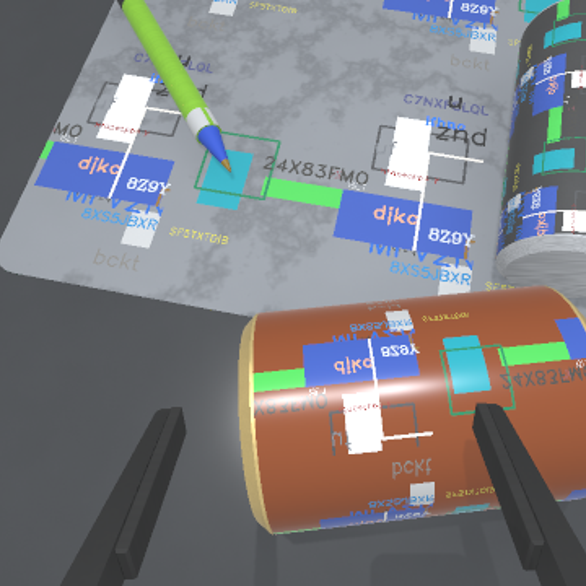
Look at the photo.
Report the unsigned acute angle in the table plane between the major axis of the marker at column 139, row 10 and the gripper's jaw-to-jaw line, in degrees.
61 degrees.
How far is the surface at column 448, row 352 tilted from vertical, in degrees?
76 degrees.
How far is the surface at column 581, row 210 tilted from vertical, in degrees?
81 degrees.
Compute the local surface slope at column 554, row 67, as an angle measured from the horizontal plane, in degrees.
39 degrees.
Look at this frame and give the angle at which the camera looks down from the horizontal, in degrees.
69 degrees.
